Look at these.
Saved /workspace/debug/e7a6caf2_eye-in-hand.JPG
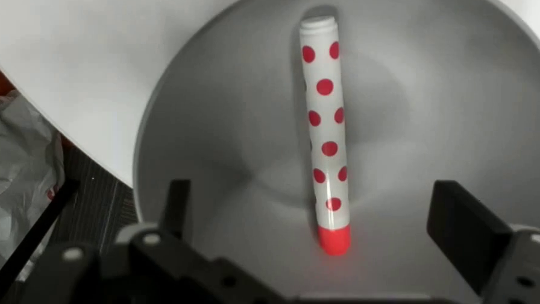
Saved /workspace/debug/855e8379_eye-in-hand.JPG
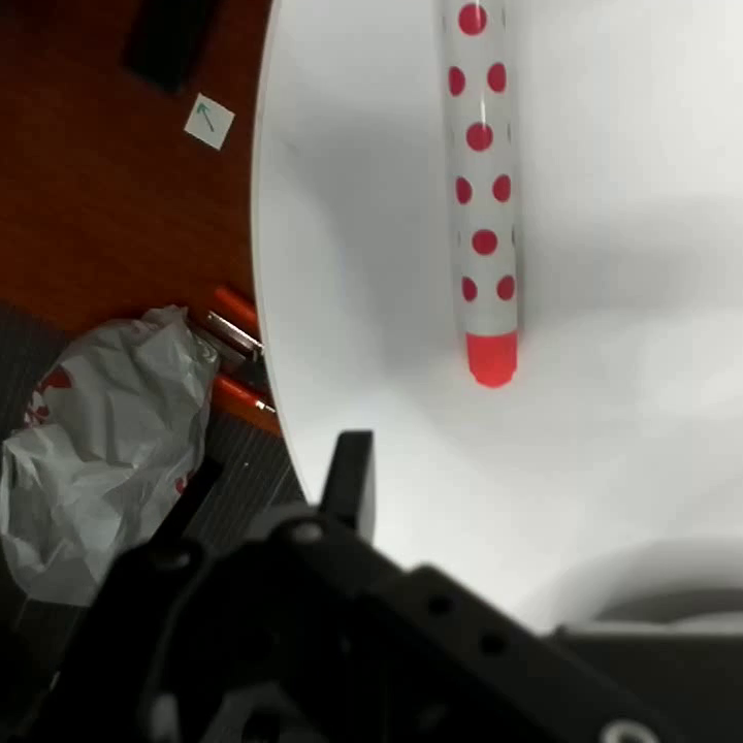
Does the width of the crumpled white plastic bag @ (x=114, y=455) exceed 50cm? no
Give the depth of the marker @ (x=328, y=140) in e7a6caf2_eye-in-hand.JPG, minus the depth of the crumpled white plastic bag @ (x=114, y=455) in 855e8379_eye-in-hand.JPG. -67.1cm
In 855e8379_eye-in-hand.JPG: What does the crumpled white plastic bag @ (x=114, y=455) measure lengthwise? 36.9cm
